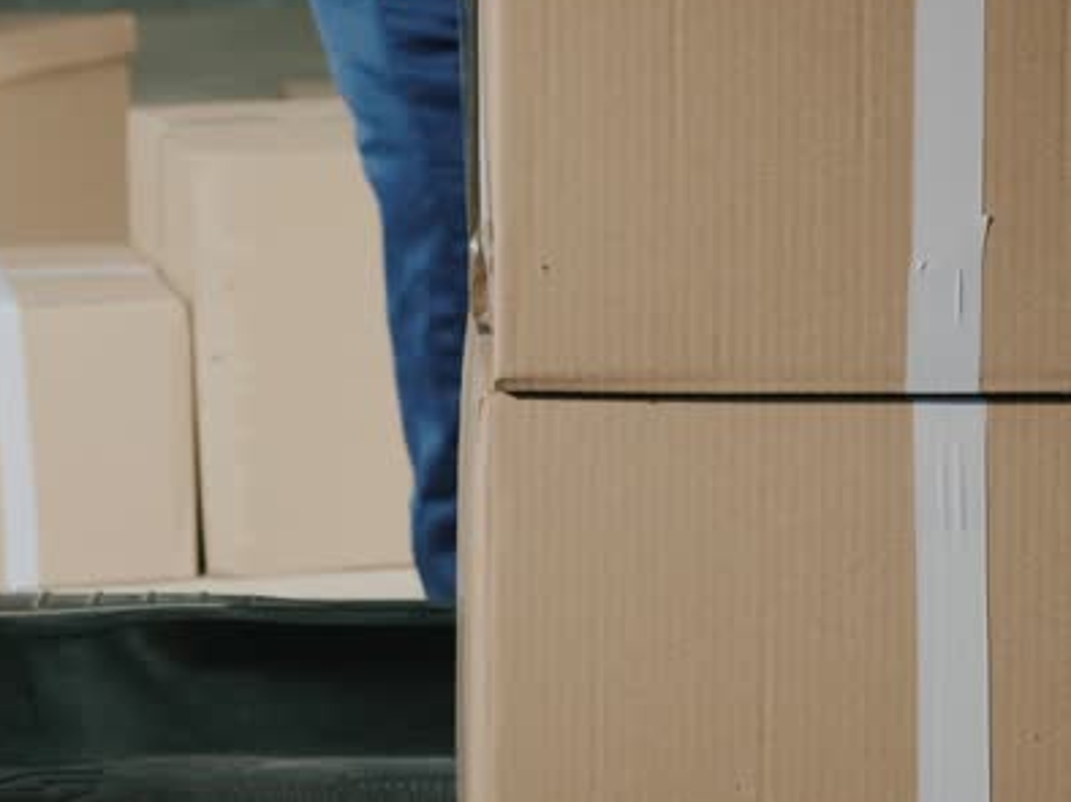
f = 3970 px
Query: How far from the camera would you say the tape seal on carton at <1, 381> is?
Result: roughly 14.2 feet
Query: Length of the stacked cardboard box at <278, 333>?
Result: roughly 1.7 feet
Query: For my depth test, please say which of the stacked cardboard box at <278, 333> and the white packing tape strip at <952, 61> is the farther object.
Result: the stacked cardboard box
